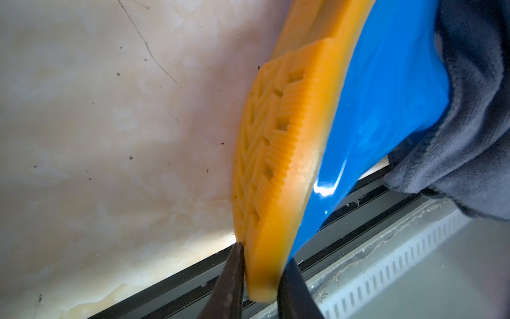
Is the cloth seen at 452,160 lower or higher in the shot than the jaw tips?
The cloth seen at 452,160 is higher in the shot.
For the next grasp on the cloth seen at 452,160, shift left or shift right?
That's right.
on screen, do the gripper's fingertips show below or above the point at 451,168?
The gripper's fingertips appear below the point at 451,168 in the picture.
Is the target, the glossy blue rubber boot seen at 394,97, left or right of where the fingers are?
Pretty sure it's right.
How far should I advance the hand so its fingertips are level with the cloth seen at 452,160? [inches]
Around 2 inches to go.
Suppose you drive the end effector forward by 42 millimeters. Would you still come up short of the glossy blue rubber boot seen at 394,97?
No.
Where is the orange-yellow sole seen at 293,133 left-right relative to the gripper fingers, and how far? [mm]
11 millimeters right.
